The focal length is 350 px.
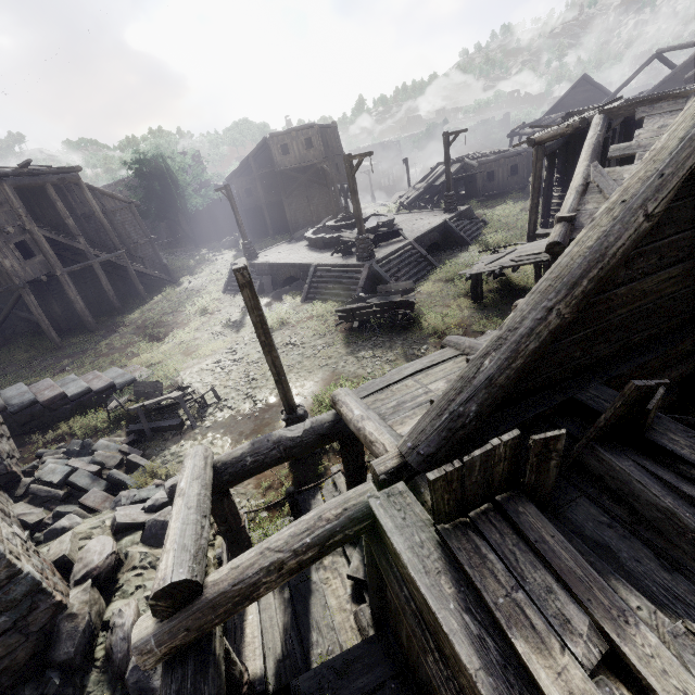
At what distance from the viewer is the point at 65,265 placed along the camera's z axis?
23375 millimetres

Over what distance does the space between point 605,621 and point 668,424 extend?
2115mm

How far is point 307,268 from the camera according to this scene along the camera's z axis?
19516 millimetres

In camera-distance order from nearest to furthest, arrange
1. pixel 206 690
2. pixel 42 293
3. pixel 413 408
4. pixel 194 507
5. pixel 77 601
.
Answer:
1. pixel 206 690
2. pixel 194 507
3. pixel 413 408
4. pixel 77 601
5. pixel 42 293

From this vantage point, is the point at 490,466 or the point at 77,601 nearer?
the point at 490,466

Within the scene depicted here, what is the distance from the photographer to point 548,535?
2.47 meters

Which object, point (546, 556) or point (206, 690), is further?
point (206, 690)

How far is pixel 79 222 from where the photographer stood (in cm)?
2450

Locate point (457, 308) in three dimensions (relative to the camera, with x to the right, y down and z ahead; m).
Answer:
(4.37, -1.53, 13.77)

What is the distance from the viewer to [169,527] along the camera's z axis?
3.48m

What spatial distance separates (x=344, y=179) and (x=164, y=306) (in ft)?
76.9

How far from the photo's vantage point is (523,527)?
8.42ft

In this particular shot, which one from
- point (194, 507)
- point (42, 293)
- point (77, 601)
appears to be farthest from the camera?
point (42, 293)

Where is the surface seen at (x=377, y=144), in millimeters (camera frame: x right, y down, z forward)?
(6794, -46079, 79062)

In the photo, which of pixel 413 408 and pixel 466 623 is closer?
pixel 466 623

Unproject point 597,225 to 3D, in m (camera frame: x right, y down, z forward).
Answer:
(2.28, -1.11, 3.17)

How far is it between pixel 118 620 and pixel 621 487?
277 inches

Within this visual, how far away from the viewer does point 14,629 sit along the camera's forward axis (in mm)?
4824

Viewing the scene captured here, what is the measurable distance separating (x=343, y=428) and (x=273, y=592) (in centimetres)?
293

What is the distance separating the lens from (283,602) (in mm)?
5516

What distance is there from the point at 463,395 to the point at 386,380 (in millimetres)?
2396

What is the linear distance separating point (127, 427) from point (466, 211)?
22.9m

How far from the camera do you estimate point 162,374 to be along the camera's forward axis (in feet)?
46.9
